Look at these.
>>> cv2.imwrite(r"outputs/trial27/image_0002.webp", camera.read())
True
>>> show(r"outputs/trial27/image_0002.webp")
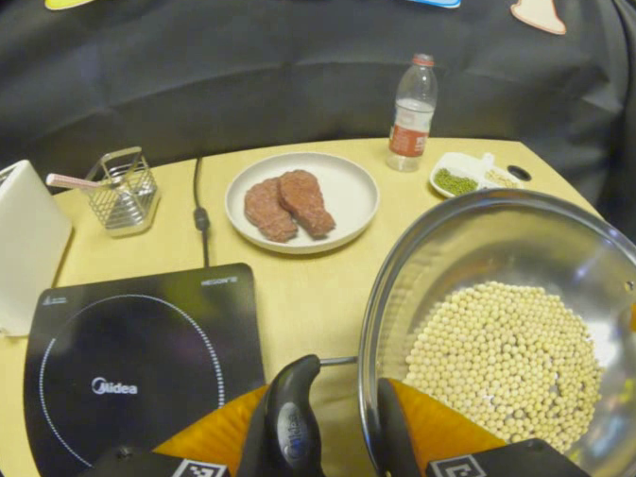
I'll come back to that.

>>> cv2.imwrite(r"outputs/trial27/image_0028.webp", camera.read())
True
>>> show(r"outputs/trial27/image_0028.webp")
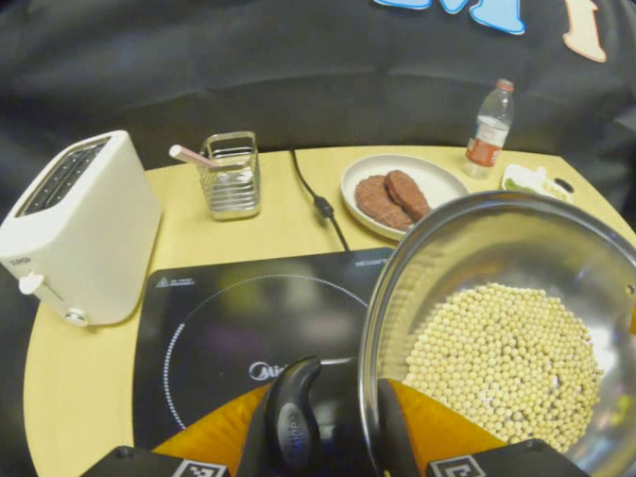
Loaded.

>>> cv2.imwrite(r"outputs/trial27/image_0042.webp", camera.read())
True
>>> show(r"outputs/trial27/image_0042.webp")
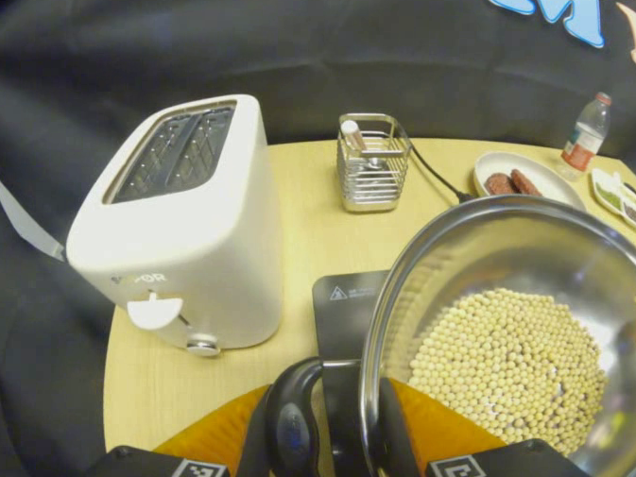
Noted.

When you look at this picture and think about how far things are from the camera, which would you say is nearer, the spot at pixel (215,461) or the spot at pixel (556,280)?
the spot at pixel (215,461)
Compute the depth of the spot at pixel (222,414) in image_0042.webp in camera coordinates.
10.0 cm
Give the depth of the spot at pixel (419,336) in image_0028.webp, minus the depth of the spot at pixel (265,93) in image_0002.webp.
-22.0 cm
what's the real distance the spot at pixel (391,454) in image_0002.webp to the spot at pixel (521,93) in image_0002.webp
63.4 cm
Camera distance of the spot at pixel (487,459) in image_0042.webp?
5.5 cm
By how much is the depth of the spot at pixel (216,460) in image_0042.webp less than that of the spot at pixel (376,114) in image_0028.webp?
36.8 cm
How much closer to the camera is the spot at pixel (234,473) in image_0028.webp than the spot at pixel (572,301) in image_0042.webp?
11.4 cm
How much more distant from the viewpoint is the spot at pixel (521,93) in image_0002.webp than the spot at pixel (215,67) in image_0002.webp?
7.1 cm
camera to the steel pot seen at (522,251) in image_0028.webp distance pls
19.8 cm
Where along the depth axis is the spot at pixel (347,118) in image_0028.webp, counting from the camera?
44.3 cm
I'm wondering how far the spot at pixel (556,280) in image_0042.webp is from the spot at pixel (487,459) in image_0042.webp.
19.7 cm
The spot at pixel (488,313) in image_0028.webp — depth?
18.8 cm
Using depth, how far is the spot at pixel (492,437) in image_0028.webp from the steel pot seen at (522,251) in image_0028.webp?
17.5 cm
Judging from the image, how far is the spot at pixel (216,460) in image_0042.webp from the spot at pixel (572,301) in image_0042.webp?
26.9 cm
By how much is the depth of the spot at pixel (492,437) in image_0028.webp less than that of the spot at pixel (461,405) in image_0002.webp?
7.1 cm
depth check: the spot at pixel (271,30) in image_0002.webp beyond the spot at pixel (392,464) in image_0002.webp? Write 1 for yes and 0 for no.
1
